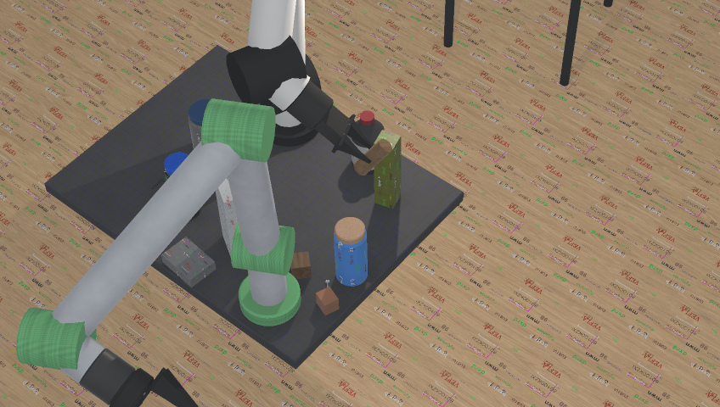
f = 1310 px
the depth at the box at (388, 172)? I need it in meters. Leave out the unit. 2.61
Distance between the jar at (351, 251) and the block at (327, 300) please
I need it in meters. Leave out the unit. 0.11
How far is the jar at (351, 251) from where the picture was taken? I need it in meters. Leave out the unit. 2.48
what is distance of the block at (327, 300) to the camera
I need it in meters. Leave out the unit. 2.52
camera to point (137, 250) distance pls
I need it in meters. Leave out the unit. 2.07
